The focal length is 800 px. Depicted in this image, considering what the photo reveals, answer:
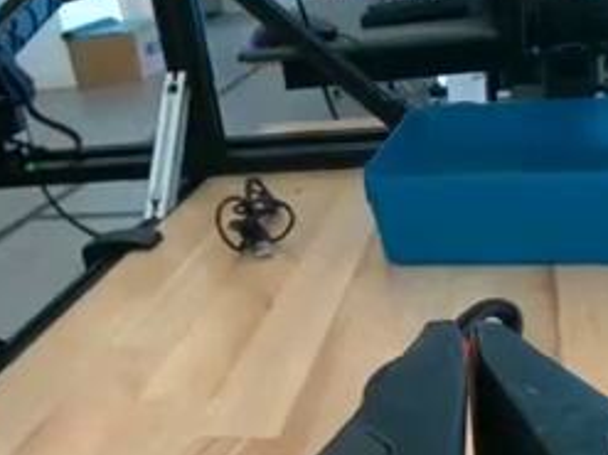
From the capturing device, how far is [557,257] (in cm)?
50.5

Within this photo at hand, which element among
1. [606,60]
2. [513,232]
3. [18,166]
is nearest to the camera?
[513,232]

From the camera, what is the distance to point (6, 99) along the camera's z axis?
2.757 ft

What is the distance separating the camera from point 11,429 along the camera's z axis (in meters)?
0.45

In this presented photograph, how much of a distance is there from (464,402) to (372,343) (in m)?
0.39

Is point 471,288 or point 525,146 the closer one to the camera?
point 471,288

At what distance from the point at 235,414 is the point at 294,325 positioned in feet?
0.29

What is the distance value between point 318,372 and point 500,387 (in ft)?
1.22

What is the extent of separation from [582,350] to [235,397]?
0.626ft

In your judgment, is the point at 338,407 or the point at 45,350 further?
the point at 45,350

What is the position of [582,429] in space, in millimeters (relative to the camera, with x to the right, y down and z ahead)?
(25, 18, 71)

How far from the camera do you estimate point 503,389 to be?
0.269 ft

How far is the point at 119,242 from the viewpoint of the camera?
0.67 m

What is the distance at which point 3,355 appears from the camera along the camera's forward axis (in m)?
0.53

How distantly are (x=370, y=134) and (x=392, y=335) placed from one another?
0.38 m

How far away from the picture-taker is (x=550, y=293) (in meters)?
0.49

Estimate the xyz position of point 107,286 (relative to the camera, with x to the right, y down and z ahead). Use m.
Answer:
(-0.141, 0.043, 0.607)

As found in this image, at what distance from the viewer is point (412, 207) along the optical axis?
0.52 m

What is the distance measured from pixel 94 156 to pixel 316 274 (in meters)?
0.41

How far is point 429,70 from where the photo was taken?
995mm

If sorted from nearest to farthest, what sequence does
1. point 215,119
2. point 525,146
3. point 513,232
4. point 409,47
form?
point 513,232, point 525,146, point 215,119, point 409,47

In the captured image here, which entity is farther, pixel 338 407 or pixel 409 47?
pixel 409 47

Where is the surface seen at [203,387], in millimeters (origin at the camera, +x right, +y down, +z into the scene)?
(-55, 89, 458)
